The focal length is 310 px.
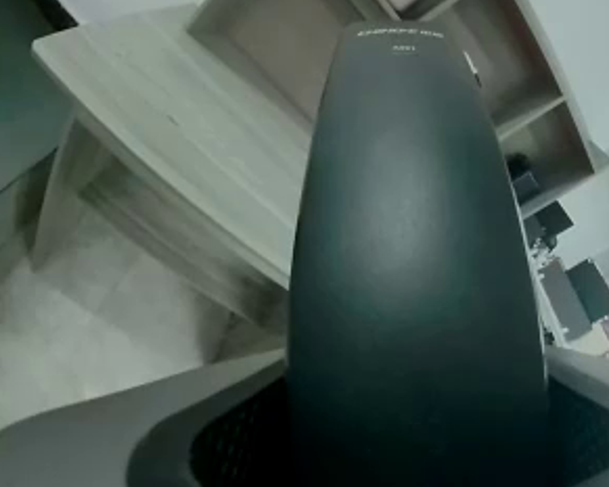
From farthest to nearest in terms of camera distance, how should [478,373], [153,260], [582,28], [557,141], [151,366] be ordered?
[153,260], [151,366], [557,141], [582,28], [478,373]

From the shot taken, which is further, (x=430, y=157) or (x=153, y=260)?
(x=153, y=260)

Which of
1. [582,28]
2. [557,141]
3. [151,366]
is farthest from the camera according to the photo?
[151,366]

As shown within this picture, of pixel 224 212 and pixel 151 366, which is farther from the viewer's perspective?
pixel 151 366

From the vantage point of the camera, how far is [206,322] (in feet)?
3.791

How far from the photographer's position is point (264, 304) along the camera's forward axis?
3.299ft

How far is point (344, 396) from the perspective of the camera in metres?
0.079

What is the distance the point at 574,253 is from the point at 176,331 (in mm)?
4598

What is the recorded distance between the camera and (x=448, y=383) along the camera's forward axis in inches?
2.79

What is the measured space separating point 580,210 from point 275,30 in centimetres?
405.1

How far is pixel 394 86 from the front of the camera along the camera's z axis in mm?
96

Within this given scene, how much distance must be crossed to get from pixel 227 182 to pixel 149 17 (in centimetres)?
37.4

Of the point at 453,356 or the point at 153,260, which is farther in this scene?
the point at 153,260

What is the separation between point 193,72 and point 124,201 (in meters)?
0.435

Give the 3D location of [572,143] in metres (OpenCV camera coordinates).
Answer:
(0.674, -0.248, 0.586)

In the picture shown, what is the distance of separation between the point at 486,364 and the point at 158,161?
0.469 metres

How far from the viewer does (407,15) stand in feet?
1.749

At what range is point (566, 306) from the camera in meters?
2.018

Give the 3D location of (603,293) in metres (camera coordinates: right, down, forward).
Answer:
(2.364, 0.527, 1.839)

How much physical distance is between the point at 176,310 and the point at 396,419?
114.1 centimetres

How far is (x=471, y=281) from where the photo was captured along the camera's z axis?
72 millimetres

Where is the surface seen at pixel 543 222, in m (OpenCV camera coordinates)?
(2.415, -0.151, 2.631)

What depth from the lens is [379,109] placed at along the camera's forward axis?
95 mm
